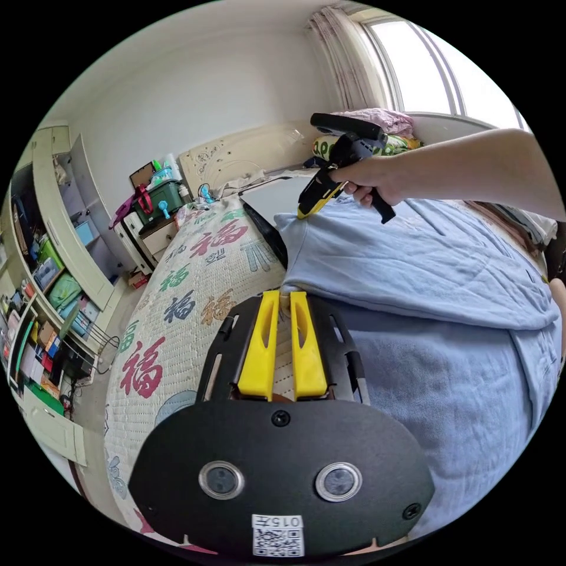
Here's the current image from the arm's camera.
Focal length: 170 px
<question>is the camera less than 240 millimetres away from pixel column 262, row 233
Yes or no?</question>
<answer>no</answer>
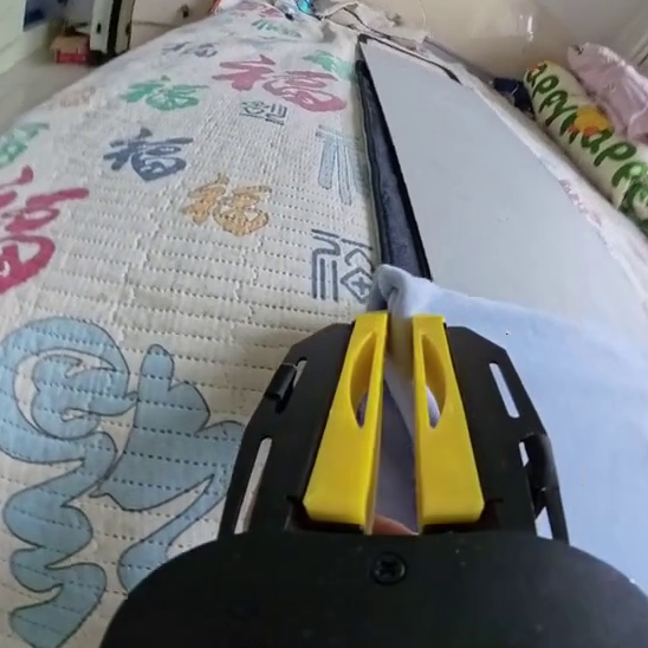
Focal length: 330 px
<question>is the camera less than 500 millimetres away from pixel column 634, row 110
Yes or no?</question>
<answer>no</answer>
